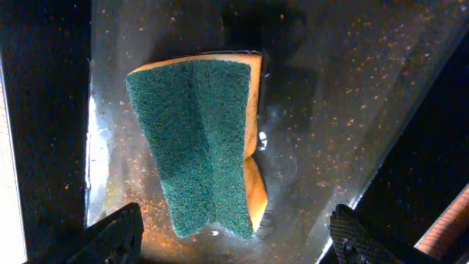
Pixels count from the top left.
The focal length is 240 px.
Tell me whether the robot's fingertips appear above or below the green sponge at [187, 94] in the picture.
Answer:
below
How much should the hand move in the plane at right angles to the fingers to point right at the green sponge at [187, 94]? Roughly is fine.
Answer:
2 cm left, 4 cm up
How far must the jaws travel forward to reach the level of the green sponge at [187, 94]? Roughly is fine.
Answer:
approximately 2 cm
